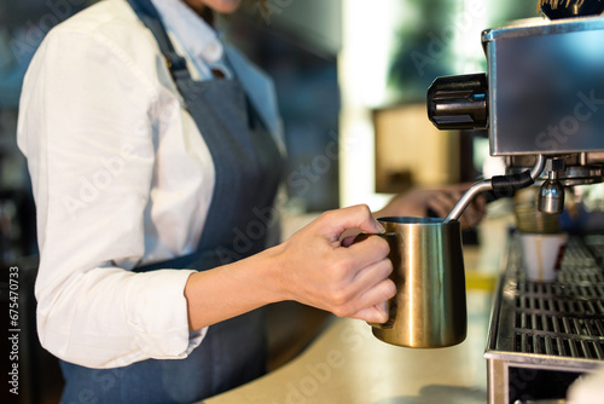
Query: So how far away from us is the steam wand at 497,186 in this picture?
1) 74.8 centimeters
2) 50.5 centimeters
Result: 1
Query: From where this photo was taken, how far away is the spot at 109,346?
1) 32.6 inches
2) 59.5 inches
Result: 1
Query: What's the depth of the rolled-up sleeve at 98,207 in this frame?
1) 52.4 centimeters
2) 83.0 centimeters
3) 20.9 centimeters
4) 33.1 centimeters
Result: 2
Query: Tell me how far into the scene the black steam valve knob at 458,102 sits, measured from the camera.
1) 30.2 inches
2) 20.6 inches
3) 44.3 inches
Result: 1
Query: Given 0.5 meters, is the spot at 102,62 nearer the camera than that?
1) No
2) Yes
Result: 1
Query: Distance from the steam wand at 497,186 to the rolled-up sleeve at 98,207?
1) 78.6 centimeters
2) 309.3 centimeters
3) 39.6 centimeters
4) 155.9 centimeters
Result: 3
